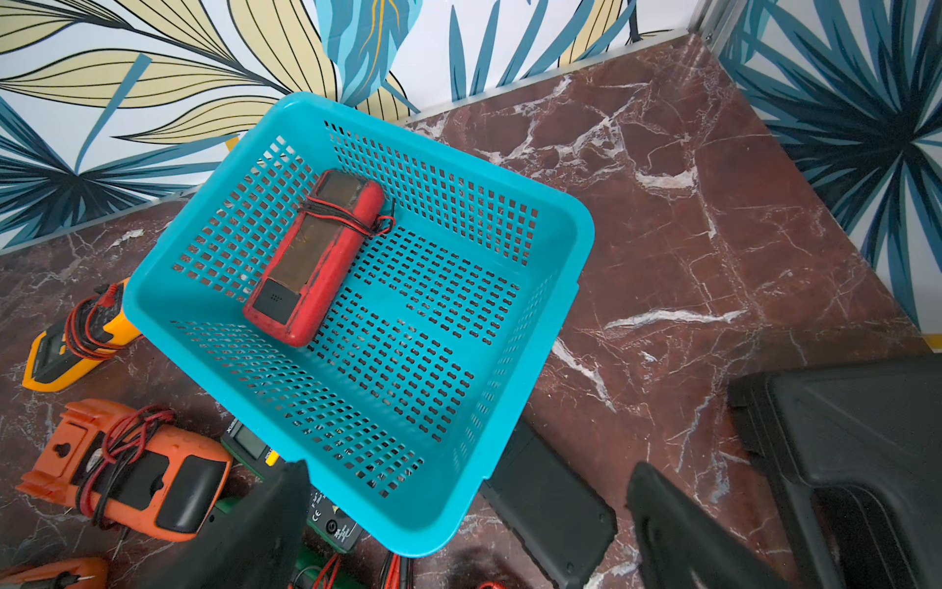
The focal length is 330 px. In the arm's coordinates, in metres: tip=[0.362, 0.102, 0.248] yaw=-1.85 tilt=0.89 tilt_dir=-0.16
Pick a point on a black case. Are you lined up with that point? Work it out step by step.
Black case: at (840, 460)
Going straight down, the gripper lands at: (493, 462)
Offset right in the picture ≈ 0.226 m
Offset up in the picture ≈ 0.001 m
Picture right, in the arm's axes = (cos(yaw), sin(yaw)) = (cos(-1.85), sin(-1.85)) = (-0.276, -0.961)
Picture up, in the arm's axes = (-sin(yaw), cos(yaw)) = (0.961, -0.276)
Move = offset right · picture right + offset up · picture up = 0.226 · (-0.276, -0.961) + 0.001 · (0.961, -0.276) = (-0.061, -0.217) m
Goal = tip + move = (0.362, 0.102) + (-0.061, -0.217) = (0.301, -0.115) m
Distance to move = √((-0.061)² + (-0.217)²) = 0.225 m
Lined up (within 0.02 m)? 0.225 ≥ 0.02, so no
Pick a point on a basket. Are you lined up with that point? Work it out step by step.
Basket: at (561, 240)
Going straight down, the gripper lands at: (493, 462)
Offset right in the picture ≈ 0.061 m
Offset up in the picture ≈ 0.158 m
Picture right, in the arm's axes = (cos(yaw), sin(yaw)) = (cos(-1.85), sin(-1.85)) = (-0.276, -0.961)
Picture up, in the arm's axes = (-sin(yaw), cos(yaw)) = (0.961, -0.276)
Move = offset right · picture right + offset up · picture up = 0.061 · (-0.276, -0.961) + 0.158 · (0.961, -0.276) = (0.135, -0.102) m
Goal = tip + move = (0.362, 0.102) + (0.135, -0.102) = (0.497, 0.000) m
Distance to move = √(0.135² + (-0.102)²) = 0.169 m
Lined up (within 0.02 m)? 0.169 ≥ 0.02, so no
